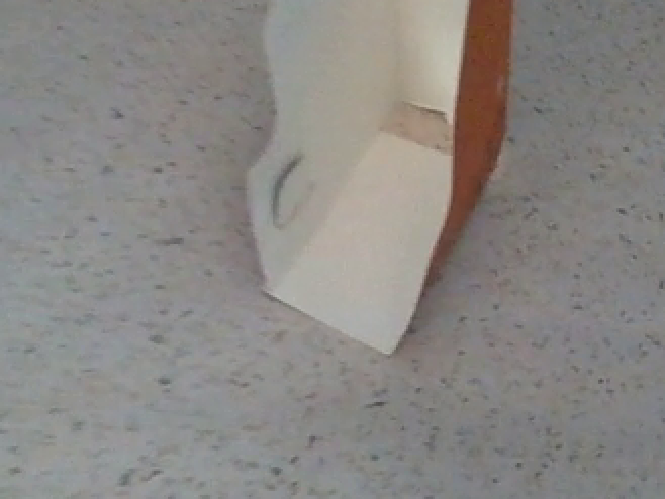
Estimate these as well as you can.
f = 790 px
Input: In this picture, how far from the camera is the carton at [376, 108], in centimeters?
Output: 34.3 cm or so.
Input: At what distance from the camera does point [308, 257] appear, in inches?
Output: Its depth is about 12.1 in.
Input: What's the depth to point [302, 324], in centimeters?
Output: 29.2 cm, roughly.
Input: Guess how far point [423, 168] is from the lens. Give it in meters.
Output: The camera is 0.344 m from point [423, 168].
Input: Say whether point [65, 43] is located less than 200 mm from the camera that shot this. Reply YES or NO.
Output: NO
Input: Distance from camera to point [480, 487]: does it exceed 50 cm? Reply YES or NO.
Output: NO
